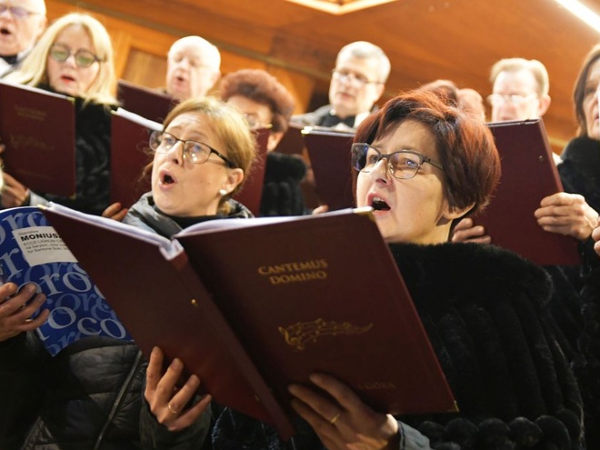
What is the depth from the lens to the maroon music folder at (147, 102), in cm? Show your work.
Edge pixels: (117, 83), (178, 103)
Real size across the line of sight ≈ 23.0 cm
Size in the image = √((178 - 117)² + (103 - 83)²) = 64 px
Focal length ≈ 760 px
Depth = focal length · real size / size in the image = 760 · 23.0 / 64 = 273.1 cm
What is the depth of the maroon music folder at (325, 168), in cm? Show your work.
Edge pixels: (329, 130), (330, 210)
Real size across the line of sight ≈ 23.4 cm
Size in the image = √((330 - 329)² + (210 - 130)²) = 80 px
Depth = focal length · real size / size in the image = 760 · 23.4 / 80 = 222.3 cm
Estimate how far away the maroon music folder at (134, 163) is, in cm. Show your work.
Edge pixels: (140, 115), (122, 205)
Real size across the line of sight ≈ 27.8 cm
Size in the image = √((140 - 122)² + (205 - 115)²) = 92 px
Depth = focal length · real size / size in the image = 760 · 27.8 / 92 = 229.7 cm
